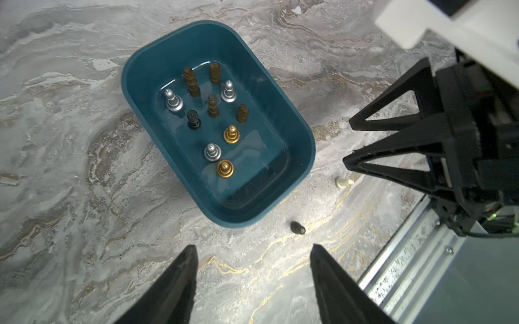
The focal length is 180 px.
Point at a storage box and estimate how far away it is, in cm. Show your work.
Location: (253, 219)
Endpoints: (165, 158), (274, 81)
Span in pixels = √((274 - 165)² + (158 - 81)²) = 133 px
Real span ≈ 16.2 cm
Depth = focal length × real span / span in pixels = 180 × 16.2 / 133 = 21.9 cm
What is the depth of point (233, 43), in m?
0.259
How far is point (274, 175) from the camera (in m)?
0.279
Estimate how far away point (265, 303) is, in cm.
24.4
